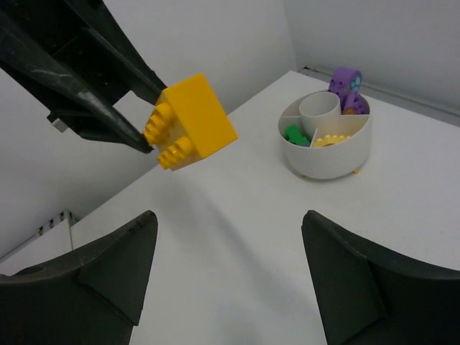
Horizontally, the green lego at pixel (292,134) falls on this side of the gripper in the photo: right
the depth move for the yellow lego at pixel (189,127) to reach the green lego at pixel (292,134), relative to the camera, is farther
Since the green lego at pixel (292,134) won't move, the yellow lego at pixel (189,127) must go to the right in the image to meet it.
